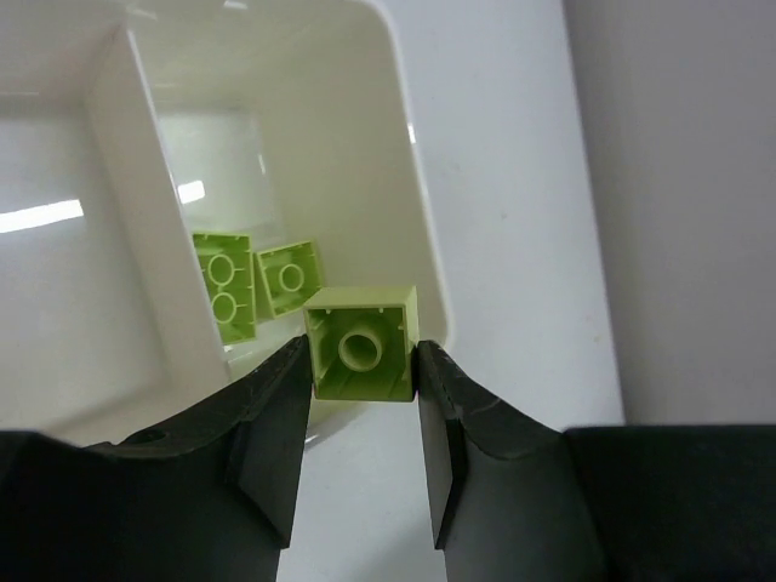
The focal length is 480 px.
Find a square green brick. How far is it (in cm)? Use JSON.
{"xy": [361, 327], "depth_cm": 14.0}
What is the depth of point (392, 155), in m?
0.188
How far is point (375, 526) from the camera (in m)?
0.290
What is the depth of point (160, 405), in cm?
20.3
